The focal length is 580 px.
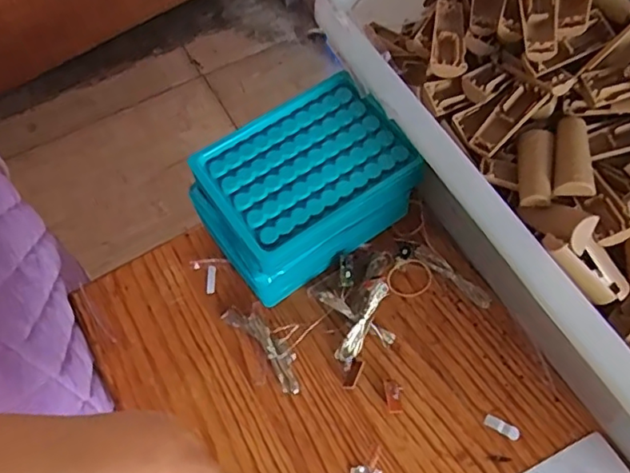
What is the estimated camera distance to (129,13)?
4.020ft

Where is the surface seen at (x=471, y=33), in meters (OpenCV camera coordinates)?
(0.090, -0.117, 0.331)

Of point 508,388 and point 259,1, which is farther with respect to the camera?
point 259,1

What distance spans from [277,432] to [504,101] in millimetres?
248

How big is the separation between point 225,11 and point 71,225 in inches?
22.90

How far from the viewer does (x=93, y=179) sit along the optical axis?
1.08 m

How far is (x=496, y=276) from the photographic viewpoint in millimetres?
395

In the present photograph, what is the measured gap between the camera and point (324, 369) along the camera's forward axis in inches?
15.33

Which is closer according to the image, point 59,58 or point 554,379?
point 554,379

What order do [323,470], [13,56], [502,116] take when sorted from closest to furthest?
[502,116], [323,470], [13,56]

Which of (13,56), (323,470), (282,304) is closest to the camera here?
(323,470)

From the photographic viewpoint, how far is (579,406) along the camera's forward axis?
363mm

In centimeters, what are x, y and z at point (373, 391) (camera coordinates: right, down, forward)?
(3.9, 10.3, 38.1)

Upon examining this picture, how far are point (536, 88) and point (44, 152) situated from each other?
1066mm

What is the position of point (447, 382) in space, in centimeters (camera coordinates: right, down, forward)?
(8.8, 9.7, 38.0)

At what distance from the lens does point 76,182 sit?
108.5 centimetres

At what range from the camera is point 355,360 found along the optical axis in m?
0.39

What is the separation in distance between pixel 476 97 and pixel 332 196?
0.342 ft

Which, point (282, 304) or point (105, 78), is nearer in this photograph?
point (282, 304)

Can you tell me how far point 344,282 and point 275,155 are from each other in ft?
0.33

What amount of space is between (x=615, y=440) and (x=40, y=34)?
1.22 meters

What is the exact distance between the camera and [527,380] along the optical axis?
14.85 inches

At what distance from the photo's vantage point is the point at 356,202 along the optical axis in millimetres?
360
